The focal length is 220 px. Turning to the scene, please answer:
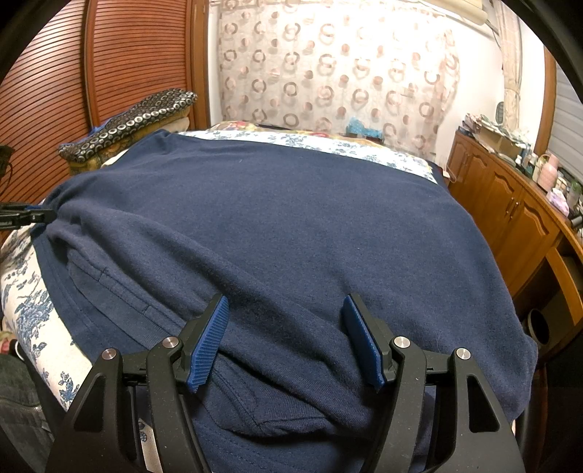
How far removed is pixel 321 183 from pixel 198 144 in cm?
23.2

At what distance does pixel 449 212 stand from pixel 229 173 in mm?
242

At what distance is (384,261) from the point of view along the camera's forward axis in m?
0.142

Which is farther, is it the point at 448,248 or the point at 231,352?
the point at 448,248

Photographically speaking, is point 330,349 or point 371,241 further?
point 371,241

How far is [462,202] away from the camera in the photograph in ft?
4.454

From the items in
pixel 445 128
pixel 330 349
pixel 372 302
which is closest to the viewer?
pixel 330 349

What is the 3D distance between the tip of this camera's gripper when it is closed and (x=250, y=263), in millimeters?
35

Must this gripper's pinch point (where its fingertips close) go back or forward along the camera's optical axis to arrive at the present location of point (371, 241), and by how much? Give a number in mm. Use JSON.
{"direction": "forward", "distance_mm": 28}

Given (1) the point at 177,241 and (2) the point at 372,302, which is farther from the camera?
(1) the point at 177,241

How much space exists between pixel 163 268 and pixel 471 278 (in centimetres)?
21.7

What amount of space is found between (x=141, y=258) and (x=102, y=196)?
151 millimetres

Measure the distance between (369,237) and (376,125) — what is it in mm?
2012

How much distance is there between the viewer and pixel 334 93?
5.448ft

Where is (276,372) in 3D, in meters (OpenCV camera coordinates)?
(-0.004, 0.061, 0.091)

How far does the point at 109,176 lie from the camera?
0.216m

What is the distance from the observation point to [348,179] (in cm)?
22.7

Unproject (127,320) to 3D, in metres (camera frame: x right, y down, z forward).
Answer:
(-0.092, 0.047, 0.102)

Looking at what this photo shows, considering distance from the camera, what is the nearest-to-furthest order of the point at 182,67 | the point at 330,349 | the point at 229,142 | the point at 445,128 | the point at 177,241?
the point at 330,349 → the point at 177,241 → the point at 229,142 → the point at 182,67 → the point at 445,128

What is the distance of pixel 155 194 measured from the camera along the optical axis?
20.8 centimetres

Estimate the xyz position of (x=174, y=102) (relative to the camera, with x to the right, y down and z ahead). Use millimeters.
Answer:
(-244, -306, 383)

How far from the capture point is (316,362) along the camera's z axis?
3.73 inches

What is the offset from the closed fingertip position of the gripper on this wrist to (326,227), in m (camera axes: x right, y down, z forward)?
(0.031, -0.046, 0.040)

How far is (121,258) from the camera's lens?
0.427 ft

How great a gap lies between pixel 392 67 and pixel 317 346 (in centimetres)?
214.8

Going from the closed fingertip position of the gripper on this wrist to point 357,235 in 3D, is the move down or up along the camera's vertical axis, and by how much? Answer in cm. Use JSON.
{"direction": "up", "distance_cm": 4.0}

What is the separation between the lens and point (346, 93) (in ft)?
5.331
